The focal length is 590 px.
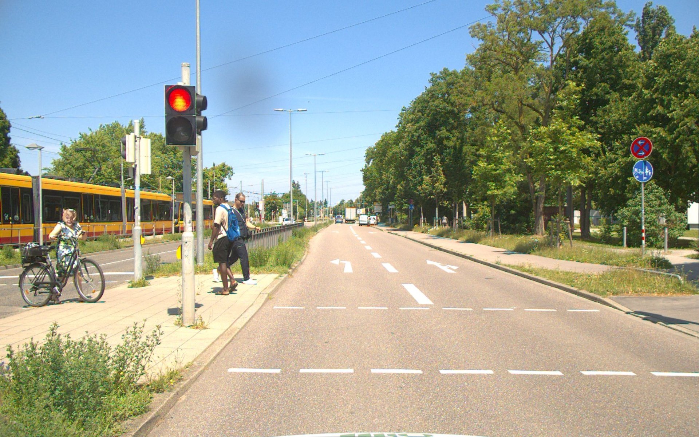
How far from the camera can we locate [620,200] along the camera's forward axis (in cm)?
3243

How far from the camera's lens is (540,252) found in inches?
851

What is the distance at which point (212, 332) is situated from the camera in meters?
7.40

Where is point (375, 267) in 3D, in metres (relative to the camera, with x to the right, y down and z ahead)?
(0.60, 1.50, 17.68)

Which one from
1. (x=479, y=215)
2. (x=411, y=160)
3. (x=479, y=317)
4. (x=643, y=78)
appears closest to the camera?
(x=479, y=317)

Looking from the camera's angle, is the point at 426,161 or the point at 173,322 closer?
the point at 173,322

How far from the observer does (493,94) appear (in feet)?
108

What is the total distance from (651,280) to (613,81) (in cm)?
2912

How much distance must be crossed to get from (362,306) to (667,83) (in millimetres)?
26131

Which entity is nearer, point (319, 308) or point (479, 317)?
point (479, 317)

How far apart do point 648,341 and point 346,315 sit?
4.19 metres

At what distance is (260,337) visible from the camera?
286 inches

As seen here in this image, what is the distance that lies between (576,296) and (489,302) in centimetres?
217

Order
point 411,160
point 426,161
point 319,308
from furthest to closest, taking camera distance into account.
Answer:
point 411,160
point 426,161
point 319,308

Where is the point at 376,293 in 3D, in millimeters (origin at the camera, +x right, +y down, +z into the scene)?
(418, 1482, 11623)

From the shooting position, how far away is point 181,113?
7464 mm

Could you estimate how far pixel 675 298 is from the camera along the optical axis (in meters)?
10.5

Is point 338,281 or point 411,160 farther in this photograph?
point 411,160

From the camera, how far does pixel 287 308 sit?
9.64 metres

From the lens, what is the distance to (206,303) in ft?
31.8

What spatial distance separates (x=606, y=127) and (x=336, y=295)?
2829 centimetres

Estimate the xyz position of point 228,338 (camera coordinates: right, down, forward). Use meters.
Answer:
(-1.55, 1.43, 7.14)

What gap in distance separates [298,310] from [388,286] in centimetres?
376
